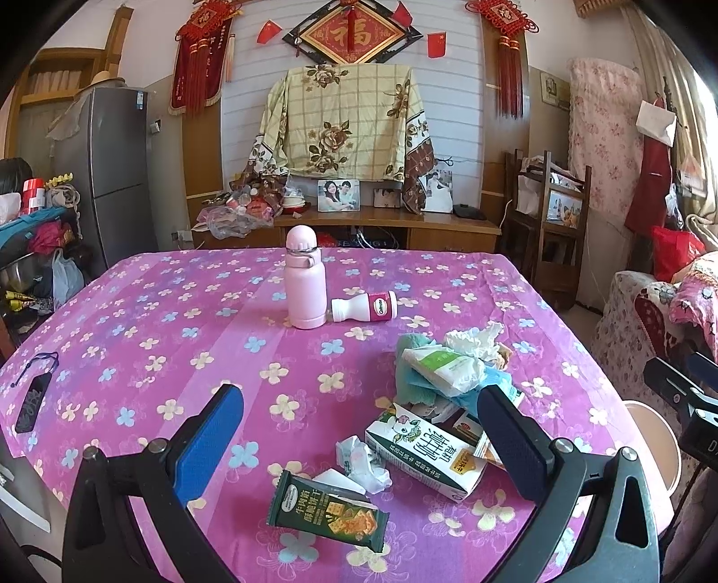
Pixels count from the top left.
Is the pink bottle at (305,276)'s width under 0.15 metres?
Yes

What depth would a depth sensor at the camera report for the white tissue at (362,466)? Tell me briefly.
Somewhere near 0.209 metres.

